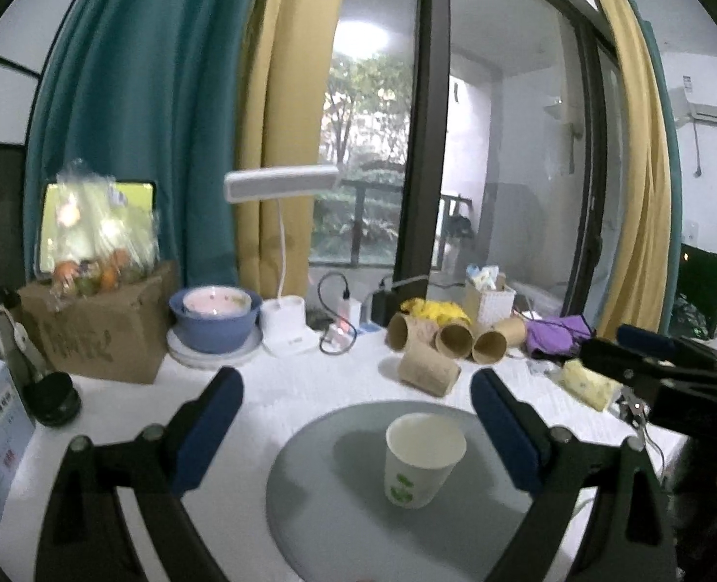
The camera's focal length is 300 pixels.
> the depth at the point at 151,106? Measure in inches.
Roughly 14.7in from the viewpoint.
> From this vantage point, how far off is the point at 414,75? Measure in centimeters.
61.3cm from the camera.
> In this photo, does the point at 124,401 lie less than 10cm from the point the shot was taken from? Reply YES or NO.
NO
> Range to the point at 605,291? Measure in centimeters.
Approximately 97.5cm.
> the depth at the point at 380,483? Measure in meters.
Depth: 0.268m.
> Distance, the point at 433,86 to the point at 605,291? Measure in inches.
Approximately 43.3in.
